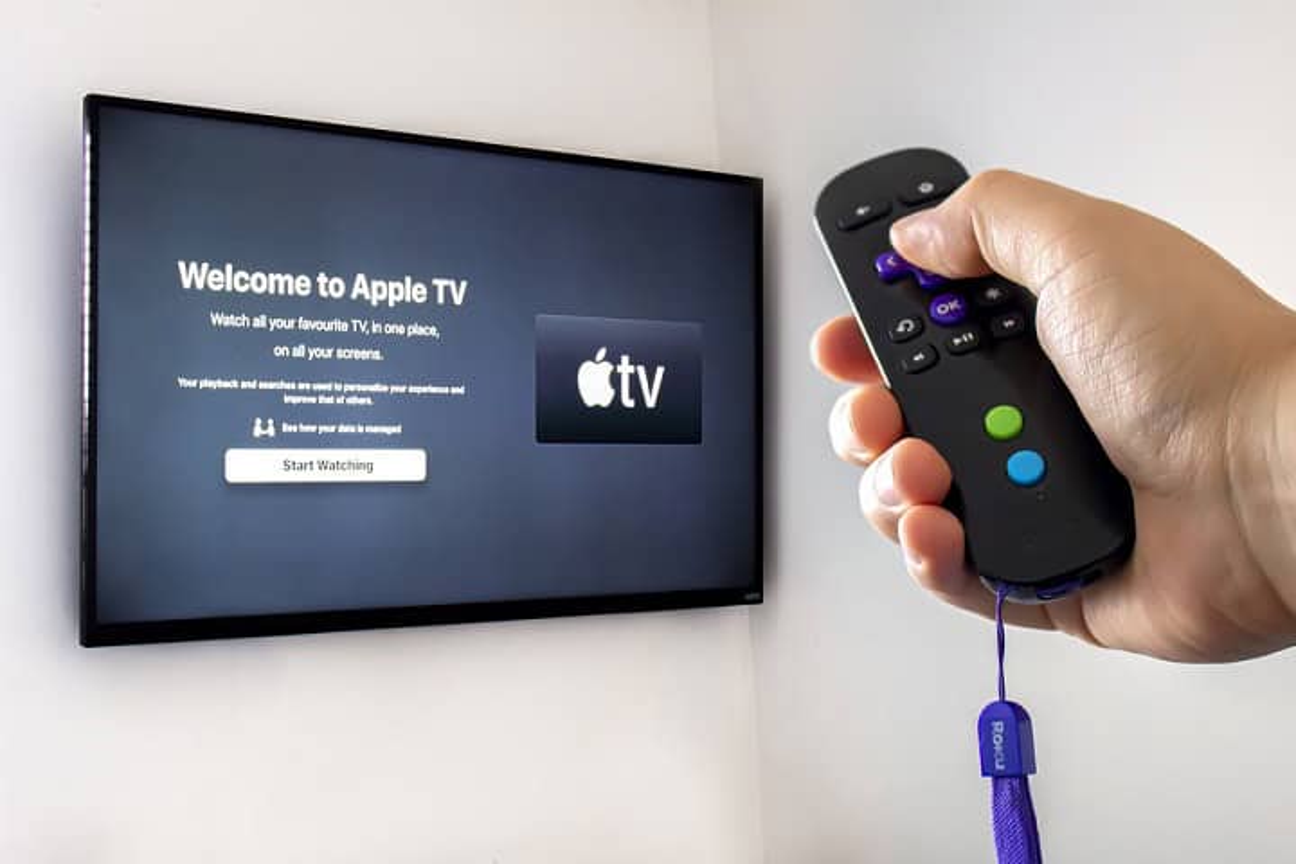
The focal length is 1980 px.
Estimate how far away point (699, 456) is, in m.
2.507
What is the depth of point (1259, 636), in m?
1.703
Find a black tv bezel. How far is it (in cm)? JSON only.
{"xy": [382, 612], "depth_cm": 232.2}
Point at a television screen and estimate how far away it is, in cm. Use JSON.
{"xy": [405, 377], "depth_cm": 234.7}
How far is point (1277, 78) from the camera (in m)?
1.899
